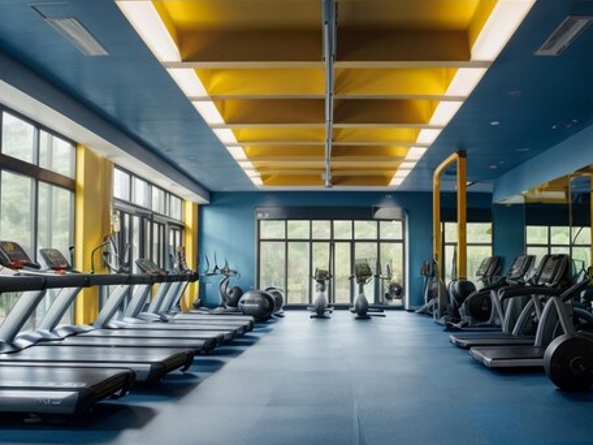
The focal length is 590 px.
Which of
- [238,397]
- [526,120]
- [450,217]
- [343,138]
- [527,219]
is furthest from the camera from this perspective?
[450,217]

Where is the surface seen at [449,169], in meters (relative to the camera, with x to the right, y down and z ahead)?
(3.15, -1.08, 12.05)

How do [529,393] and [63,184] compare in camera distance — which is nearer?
[529,393]

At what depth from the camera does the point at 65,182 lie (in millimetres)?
8818

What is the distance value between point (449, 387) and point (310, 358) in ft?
6.70

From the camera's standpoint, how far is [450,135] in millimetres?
8896

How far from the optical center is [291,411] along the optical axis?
431cm

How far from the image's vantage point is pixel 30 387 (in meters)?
4.11

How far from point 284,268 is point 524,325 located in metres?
8.39

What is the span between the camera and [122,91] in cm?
704

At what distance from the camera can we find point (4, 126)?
730cm

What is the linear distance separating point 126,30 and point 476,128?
5179 mm

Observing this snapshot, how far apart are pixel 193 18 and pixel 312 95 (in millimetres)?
1808

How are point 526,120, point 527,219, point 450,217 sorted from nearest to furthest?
point 526,120
point 527,219
point 450,217

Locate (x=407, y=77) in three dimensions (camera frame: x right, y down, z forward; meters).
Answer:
(1.32, -1.71, 6.97)

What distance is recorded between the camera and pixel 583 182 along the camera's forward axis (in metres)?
9.29

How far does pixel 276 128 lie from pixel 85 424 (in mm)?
5644

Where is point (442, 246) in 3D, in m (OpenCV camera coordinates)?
(3.78, 0.62, 15.11)

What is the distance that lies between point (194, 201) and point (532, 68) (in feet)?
35.3

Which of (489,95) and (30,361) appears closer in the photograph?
(30,361)

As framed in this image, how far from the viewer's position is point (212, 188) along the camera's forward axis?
15122mm

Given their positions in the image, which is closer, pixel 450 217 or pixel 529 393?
pixel 529 393

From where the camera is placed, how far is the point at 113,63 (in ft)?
19.9
